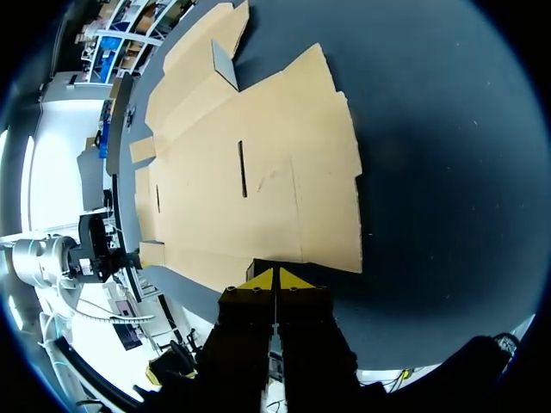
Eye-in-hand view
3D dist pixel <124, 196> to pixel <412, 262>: 0.715m
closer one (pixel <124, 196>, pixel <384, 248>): pixel <384, 248>
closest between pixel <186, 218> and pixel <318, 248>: pixel <318, 248>
